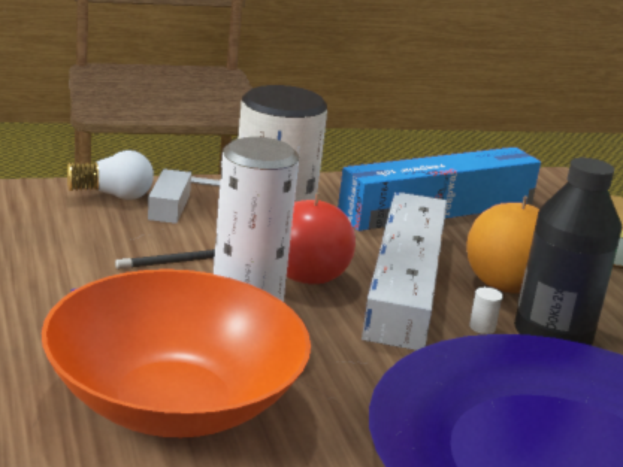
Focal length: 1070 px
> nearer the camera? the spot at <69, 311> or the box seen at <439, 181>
The spot at <69, 311>.
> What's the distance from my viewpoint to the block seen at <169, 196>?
91.8 cm.
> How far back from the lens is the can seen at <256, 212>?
73.0 cm.
